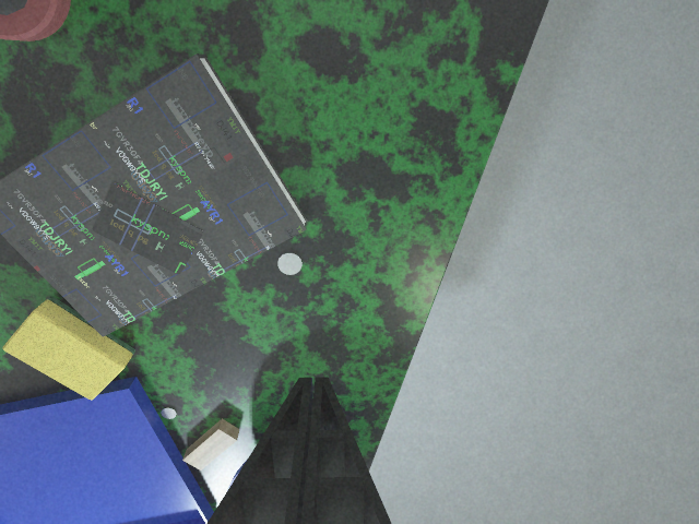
camera-to-sponge at (69,348) distance: 43 cm.
depth of the tray at (94,462): 54 cm.
more distant of the block at (211,444) / the card at (146,228): The block.
depth reading for the coin at (289,263): 43 cm.
more distant of the spot at (578,412) / the spot at (326,116): The spot at (578,412).
deeper of the spot at (680,265) and the book at (164,165): The spot at (680,265).
